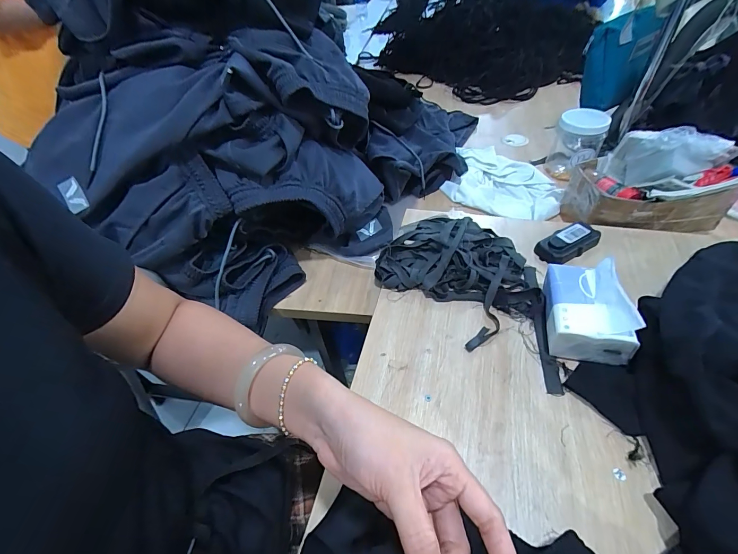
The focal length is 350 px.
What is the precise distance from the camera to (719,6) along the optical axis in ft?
1.976

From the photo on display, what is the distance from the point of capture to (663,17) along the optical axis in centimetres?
65.3

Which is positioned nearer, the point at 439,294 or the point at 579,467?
the point at 579,467

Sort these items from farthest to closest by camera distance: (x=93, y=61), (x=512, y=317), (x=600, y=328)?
(x=93, y=61) > (x=512, y=317) > (x=600, y=328)

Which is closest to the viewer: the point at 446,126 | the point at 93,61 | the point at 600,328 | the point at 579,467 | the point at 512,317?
the point at 579,467

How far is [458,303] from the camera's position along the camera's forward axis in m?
0.523

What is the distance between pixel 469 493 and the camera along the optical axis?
21.5 centimetres

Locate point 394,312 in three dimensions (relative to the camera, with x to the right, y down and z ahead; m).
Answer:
(0.039, 0.054, 0.521)

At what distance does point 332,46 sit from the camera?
57.1cm

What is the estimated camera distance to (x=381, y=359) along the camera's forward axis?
1.553ft

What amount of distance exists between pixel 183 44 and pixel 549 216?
0.710 m

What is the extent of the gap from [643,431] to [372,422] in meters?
0.341

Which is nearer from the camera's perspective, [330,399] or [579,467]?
[330,399]

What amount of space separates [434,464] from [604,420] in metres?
0.288

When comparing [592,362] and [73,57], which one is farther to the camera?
[73,57]

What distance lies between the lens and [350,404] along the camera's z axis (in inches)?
9.27

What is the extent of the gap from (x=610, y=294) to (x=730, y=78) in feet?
1.555

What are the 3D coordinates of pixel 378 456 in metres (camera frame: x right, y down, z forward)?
(0.006, 0.108, 0.207)

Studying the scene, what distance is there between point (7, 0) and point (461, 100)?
1.284 m

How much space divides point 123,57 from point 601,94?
0.949 meters

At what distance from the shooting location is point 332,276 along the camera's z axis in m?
0.637

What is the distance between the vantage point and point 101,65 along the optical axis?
55.7 cm

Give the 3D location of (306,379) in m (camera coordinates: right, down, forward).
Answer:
(-0.046, 0.077, 0.257)
